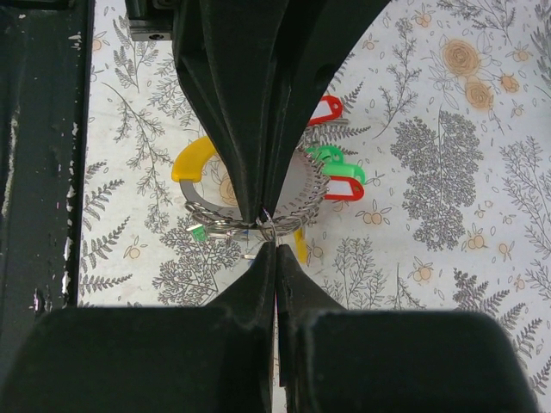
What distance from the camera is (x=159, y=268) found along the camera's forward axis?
24.8 cm

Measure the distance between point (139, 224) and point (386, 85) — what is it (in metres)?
0.24

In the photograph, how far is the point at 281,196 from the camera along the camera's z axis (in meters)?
0.18

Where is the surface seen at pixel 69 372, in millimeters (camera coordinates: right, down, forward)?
(-19, 15, 31)

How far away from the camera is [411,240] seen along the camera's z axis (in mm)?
282

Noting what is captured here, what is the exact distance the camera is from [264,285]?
3.76 inches

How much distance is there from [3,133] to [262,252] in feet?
0.79

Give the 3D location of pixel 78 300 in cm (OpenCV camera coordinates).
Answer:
(-14.1, 6.4, 23.6)

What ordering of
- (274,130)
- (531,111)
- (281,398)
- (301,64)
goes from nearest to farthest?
(281,398) → (301,64) → (274,130) → (531,111)

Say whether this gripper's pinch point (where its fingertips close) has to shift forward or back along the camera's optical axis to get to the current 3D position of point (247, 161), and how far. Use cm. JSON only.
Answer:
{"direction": "back", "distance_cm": 2.0}

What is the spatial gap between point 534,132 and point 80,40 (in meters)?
0.41

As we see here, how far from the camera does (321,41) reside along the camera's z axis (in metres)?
0.10

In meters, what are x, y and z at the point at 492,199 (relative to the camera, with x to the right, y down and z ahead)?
(0.193, -0.010, 0.300)

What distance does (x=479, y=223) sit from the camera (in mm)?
294

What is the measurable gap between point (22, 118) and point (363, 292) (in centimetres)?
29.5

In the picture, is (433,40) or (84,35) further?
(433,40)

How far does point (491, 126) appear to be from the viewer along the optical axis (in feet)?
1.03

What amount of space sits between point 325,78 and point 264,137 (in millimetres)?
29

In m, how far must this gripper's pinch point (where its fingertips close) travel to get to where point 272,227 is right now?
0.02

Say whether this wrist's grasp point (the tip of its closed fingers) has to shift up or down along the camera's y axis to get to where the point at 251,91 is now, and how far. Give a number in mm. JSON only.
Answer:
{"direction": "up", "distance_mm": 56}

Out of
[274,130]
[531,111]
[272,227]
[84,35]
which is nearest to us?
[274,130]

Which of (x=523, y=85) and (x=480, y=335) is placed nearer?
(x=480, y=335)

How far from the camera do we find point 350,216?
278 mm

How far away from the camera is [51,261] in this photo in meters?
0.24

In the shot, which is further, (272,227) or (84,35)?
(84,35)

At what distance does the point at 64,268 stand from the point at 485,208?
34.5 cm

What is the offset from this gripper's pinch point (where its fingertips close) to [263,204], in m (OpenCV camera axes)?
(-0.006, -0.021, 0.004)
